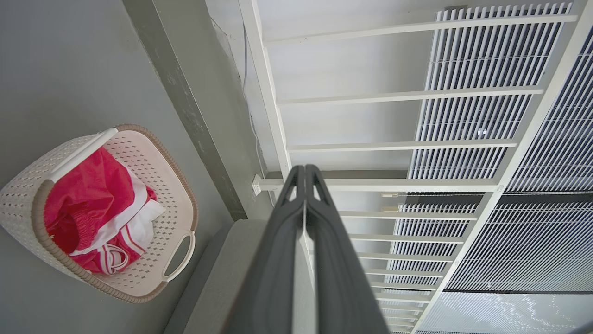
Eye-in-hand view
Compared with the surface at (394, 236), is the surface at (478, 144) closer to the camera?
Options: No | Yes
Yes
Compared with the surface at (495, 15), is the surface at (404, 244) closer to the camera?
Options: No | Yes
No
Compared with the surface at (527, 254), is the surface at (501, 75) closer to the camera?
Options: No | Yes
Yes
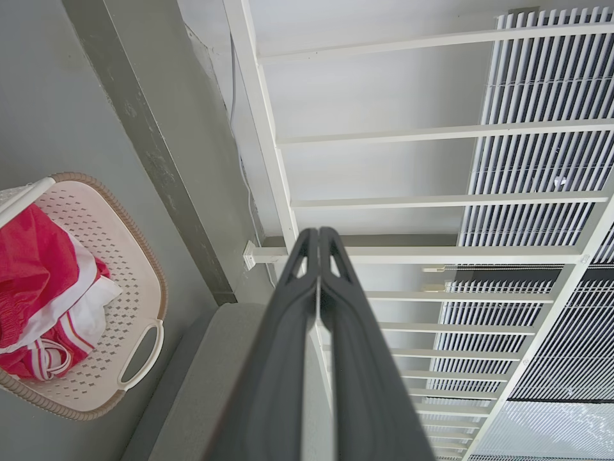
Compared with the surface at (393, 186), is the surface at (369, 204) closer to the camera?
Options: No | Yes
Yes
Compared with the surface at (443, 133), is the surface at (584, 440) closer to the camera?
Options: Yes | No
No
Compared with the surface at (183, 422), is the surface at (192, 59) closer to the camera?
Options: No | Yes
No
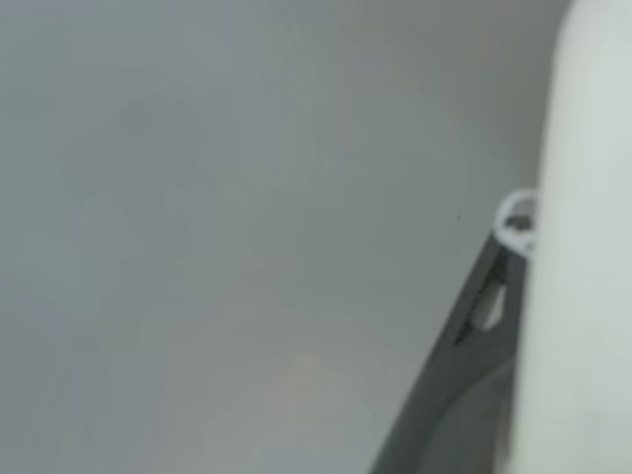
Compared with the surface at (511, 34), is the surface at (345, 471) closer to the camera?
Options: No | Yes
No
